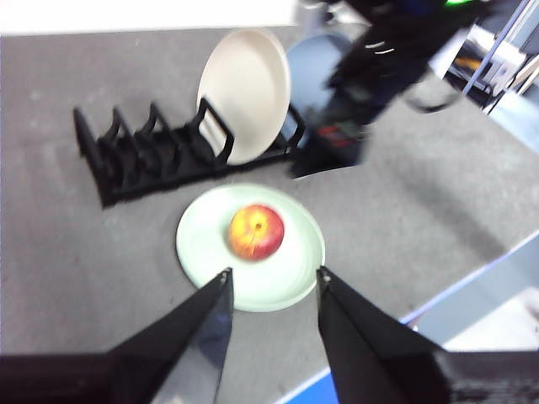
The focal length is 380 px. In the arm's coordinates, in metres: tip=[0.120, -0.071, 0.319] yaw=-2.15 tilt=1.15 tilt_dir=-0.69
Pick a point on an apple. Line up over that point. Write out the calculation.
Apple: at (257, 231)
Where the gripper would land: below the picture
Offset right in the picture ~ 0.036 m
Offset up in the picture ~ 0.232 m
Picture right, in the arm's axes = (cos(yaw), sin(yaw)) = (cos(-2.15), sin(-2.15)) = (-0.547, -0.837)
Picture up, in the arm's axes = (-sin(yaw), cos(yaw)) = (0.837, -0.547)
Move = offset right * picture right + offset up * picture up = 0.036 * (-0.547, -0.837) + 0.232 * (0.837, -0.547) = (0.174, -0.157) m
Target = tip + move = (0.120, -0.071) + (0.174, -0.157) = (0.294, -0.228) m
Distance to move = sqrt(0.174**2 + (-0.157)**2) = 0.234 m
Lined up before the move (within 0.02 m)? 0.234 >= 0.02, so no
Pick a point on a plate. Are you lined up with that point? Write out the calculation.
Plate: at (202, 260)
Where the gripper would land: below the picture
Offset right in the picture ~ -0.024 m
Offset up in the picture ~ 0.220 m
Picture right, in the arm's axes = (cos(yaw), sin(yaw)) = (cos(-2.15), sin(-2.15)) = (-0.547, -0.837)
Picture up, in the arm's axes = (-sin(yaw), cos(yaw)) = (0.837, -0.547)
Move = offset right * picture right + offset up * picture up = -0.024 * (-0.547, -0.837) + 0.220 * (0.837, -0.547) = (0.197, -0.100) m
Target = tip + move = (0.120, -0.071) + (0.197, -0.100) = (0.317, -0.171) m
Distance to move = sqrt(0.197**2 + (-0.100)**2) = 0.221 m
Lined up (within 0.02 m)? 0.221 >= 0.02, so no
